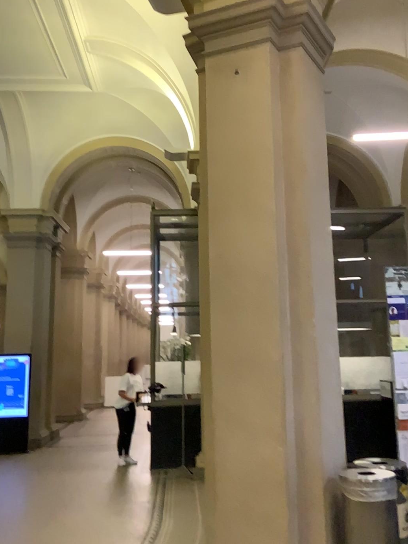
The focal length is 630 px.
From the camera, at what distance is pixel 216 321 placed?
4552mm

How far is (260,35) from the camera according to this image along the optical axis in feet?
15.2

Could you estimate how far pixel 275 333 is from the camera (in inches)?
169

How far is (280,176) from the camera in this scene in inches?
177

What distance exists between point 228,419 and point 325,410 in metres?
0.71

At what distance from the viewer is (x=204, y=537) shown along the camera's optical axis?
14.8 ft

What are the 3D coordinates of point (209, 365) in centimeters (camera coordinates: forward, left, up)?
(459, -4, -67)

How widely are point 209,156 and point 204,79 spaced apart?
2.03 ft

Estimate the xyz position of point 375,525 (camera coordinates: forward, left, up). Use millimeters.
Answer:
(3997, -1068, -1573)

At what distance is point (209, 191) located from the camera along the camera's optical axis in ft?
15.4

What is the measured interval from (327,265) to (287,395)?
1071 mm

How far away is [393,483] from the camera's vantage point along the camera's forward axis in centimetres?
411

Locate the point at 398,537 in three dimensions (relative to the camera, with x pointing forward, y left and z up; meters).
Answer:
(4.06, -1.23, -1.67)

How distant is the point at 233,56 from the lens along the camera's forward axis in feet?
15.2

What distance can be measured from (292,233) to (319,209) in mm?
354

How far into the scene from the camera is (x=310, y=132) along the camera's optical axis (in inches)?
192

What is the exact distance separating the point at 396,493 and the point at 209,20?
3.59 meters
